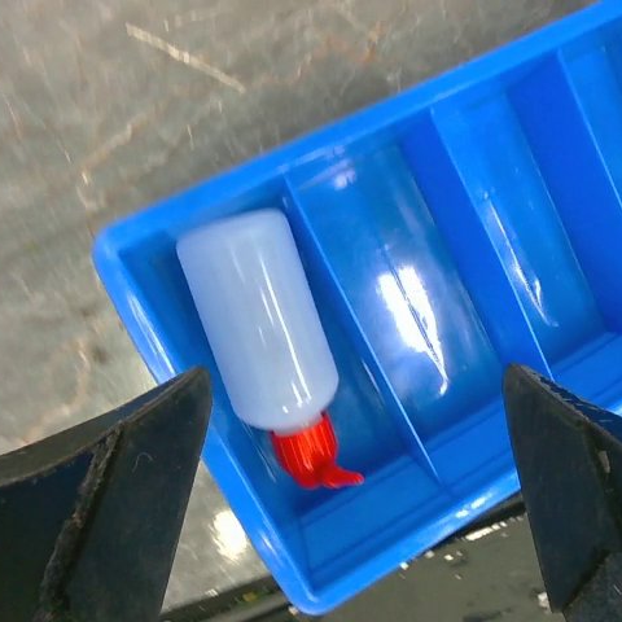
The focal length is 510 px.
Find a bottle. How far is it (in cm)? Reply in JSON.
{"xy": [241, 259], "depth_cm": 24.3}
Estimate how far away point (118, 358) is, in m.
0.290
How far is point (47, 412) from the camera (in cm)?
28.3
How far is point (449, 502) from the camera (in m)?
0.254
